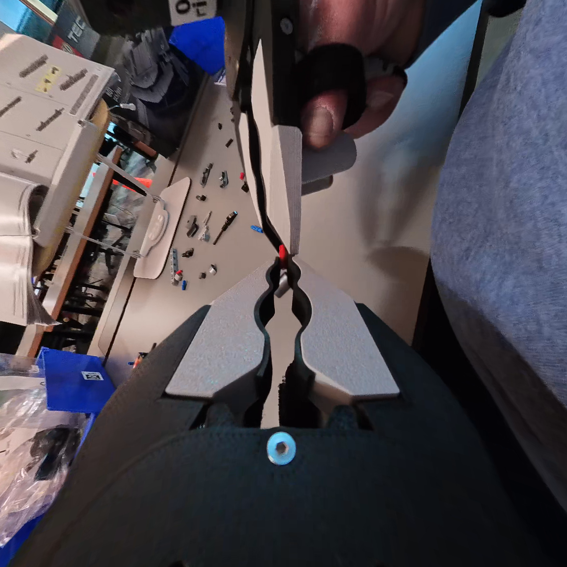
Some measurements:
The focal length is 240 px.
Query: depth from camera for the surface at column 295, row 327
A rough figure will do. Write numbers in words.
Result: Twenty-two centimetres
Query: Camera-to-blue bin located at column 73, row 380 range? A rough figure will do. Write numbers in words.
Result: Forty-two centimetres
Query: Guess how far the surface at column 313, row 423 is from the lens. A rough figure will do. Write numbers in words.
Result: Eighteen centimetres
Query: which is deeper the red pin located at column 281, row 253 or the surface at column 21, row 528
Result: The surface at column 21, row 528
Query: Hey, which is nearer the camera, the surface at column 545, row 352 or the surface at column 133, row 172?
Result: The surface at column 545, row 352
